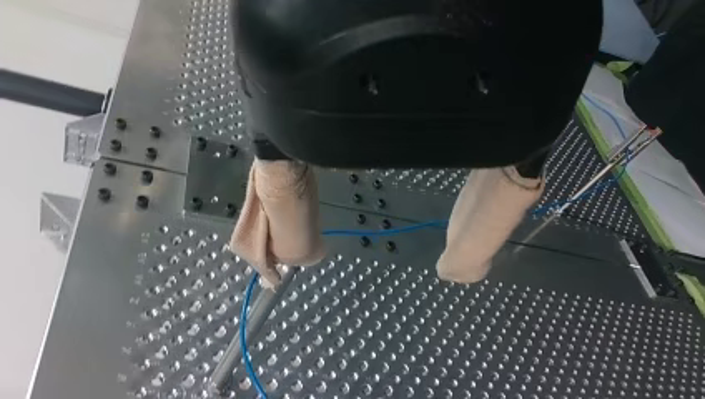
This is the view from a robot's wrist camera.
Pick the nearer of the metal post at 251,325 and the clip at 617,162. Answer in a sentence.
Answer: I'd say the metal post.
How far is the metal post at 251,325 located from the spot at 211,351? Answer in a sentence.
Answer: The distance is about 9.8 cm.
Who's closer to the camera, the spot at 516,281 or the spot at 320,363? Tell me briefly.
Answer: Closer: the spot at 320,363
Camera distance of the spot at 211,351? Answer in a sentence.
Answer: That's 37.6 cm.
From the camera, how far is the spot at 399,334? Tell me briefly.
Answer: Estimated at 46.3 cm.
For this image, determine the depth of the spot at 98,163. Answer in a sentence.
Answer: The camera is 43.9 cm from the spot at 98,163.
Depth to the spot at 193,115, please. Tell me briefly.
Answer: Maybe 52.8 cm.
How far away does the spot at 547,211 sit from the point where this was shot? Tell me briefly.
Answer: Looks like 71.7 cm.
